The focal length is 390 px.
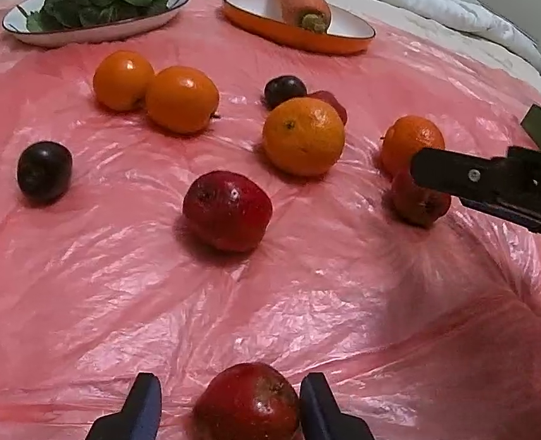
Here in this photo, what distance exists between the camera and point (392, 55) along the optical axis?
0.395 meters

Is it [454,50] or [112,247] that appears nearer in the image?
[112,247]

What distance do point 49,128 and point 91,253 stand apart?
0.308 ft

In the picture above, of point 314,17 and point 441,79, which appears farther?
point 441,79

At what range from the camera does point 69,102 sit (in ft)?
0.683

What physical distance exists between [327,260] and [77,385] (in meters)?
0.114

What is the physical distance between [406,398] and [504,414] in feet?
0.177

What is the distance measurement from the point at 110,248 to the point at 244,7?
35.2 centimetres

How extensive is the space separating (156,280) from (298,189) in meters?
0.090

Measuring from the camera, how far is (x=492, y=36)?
2.414 feet

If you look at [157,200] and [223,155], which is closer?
[157,200]

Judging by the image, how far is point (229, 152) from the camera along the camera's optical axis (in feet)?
0.681

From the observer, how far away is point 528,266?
0.661 feet

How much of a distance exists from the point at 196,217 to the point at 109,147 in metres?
0.077

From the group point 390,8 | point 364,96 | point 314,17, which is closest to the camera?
point 364,96

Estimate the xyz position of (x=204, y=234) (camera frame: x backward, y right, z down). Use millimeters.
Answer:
(-152, -26, 5)

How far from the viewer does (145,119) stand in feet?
0.697

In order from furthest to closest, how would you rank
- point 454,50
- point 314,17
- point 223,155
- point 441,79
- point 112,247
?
1. point 454,50
2. point 441,79
3. point 314,17
4. point 223,155
5. point 112,247

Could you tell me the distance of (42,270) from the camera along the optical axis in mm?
133

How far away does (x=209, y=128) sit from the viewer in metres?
0.219

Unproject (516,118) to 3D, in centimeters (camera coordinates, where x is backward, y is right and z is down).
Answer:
(-37.8, 28.8, -12.9)

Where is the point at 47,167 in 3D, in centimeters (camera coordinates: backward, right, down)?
(-15.0, -9.6, -2.6)

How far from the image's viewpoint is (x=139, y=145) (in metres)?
0.195
